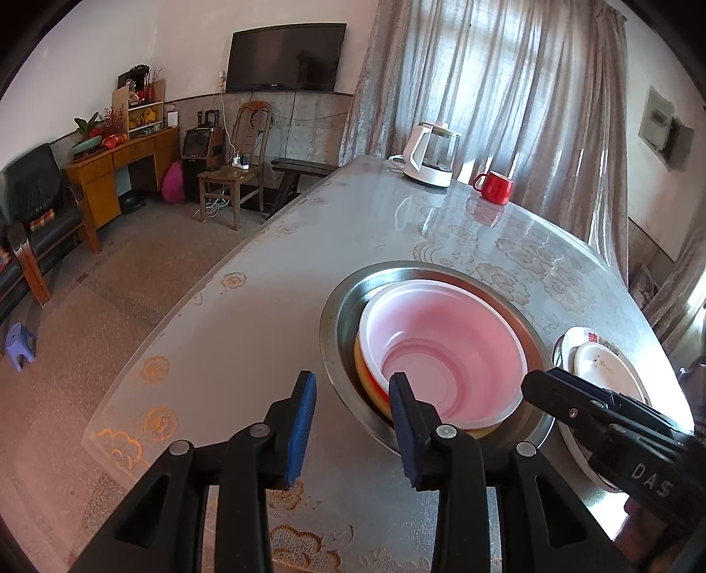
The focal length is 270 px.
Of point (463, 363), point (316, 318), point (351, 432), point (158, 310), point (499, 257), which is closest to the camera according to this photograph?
point (351, 432)

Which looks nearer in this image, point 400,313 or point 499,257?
point 400,313

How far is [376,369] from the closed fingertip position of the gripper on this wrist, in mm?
16

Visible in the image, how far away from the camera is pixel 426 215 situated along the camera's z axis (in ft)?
1.54

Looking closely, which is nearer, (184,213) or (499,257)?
(499,257)

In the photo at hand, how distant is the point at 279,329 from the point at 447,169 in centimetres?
64.6

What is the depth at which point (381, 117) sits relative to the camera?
1.54 metres

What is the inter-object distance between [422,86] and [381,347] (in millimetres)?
1922

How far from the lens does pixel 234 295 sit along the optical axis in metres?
0.24

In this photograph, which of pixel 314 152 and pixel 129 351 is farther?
pixel 314 152

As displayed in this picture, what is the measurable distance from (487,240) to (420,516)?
463 millimetres

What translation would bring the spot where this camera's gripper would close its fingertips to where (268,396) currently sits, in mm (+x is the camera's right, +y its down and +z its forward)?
(-57, 27, 44)

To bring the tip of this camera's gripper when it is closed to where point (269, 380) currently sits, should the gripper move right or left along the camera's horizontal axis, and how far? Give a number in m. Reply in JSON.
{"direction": "left", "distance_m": 0.058}

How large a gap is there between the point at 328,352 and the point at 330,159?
2.13m

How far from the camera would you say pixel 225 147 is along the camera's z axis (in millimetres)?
1911

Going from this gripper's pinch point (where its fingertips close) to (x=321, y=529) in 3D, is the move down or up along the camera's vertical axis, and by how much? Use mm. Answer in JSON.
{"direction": "down", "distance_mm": 92}

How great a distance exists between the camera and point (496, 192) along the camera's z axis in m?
0.67

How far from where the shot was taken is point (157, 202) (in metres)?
2.07

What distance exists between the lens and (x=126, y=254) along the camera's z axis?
1461 millimetres

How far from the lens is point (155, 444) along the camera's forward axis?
4.99 inches

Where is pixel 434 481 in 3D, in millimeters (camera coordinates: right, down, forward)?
(24, 50, 63)

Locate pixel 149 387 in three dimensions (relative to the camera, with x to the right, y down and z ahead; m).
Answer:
(-0.150, 0.060, 0.154)

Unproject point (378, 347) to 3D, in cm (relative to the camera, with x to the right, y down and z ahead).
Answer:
(1.9, 2.7, 18.0)

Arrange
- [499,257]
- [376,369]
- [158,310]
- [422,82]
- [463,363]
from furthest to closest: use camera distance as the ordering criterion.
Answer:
[422,82], [158,310], [499,257], [463,363], [376,369]

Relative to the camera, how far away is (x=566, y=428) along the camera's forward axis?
159 mm

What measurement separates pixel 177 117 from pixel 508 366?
3.12 m

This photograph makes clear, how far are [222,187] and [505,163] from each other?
226.1 centimetres
